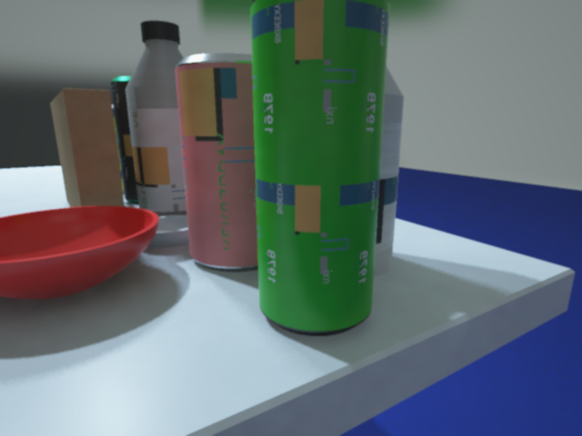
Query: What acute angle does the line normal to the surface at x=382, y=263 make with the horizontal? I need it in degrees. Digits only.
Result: 0
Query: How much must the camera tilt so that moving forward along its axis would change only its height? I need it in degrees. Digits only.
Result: 75
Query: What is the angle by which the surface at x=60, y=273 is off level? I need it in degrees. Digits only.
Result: 58
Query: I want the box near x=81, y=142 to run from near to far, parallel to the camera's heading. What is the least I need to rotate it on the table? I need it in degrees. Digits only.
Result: 35
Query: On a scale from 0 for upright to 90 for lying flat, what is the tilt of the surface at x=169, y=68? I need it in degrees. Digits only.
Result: 30
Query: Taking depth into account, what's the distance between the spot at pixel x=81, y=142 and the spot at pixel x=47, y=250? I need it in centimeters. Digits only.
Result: 7.9
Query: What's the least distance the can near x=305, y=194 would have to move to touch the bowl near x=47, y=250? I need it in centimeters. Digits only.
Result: 6.5
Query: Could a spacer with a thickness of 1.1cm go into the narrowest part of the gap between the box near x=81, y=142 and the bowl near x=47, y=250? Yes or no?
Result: yes
